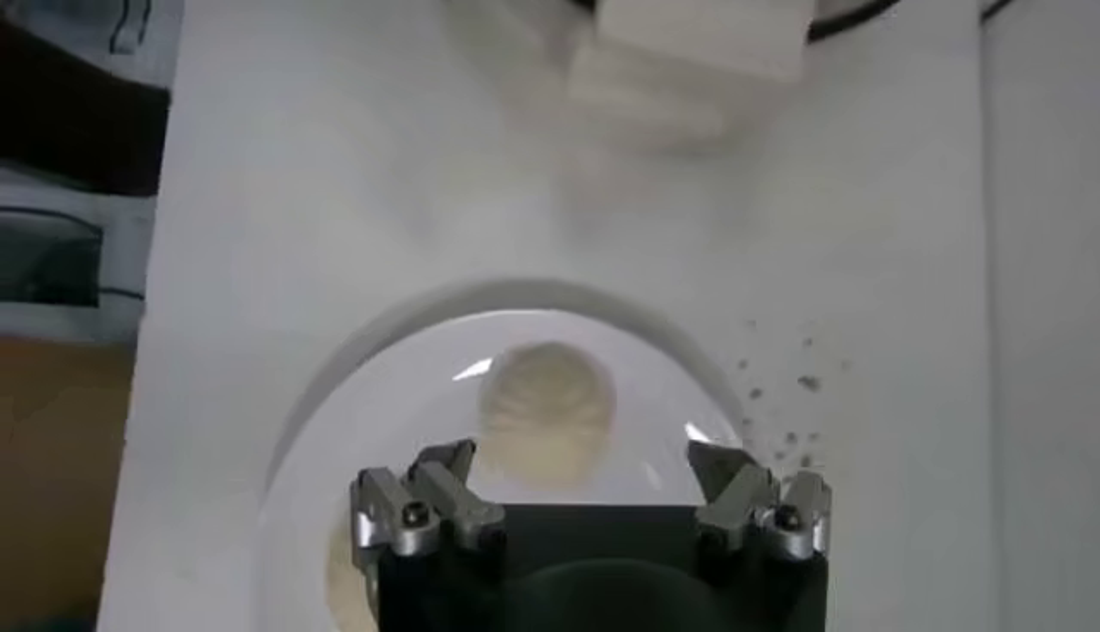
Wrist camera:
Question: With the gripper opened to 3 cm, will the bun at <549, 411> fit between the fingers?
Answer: No

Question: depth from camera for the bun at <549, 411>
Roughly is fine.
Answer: The bun at <549, 411> sits about 34 cm away.

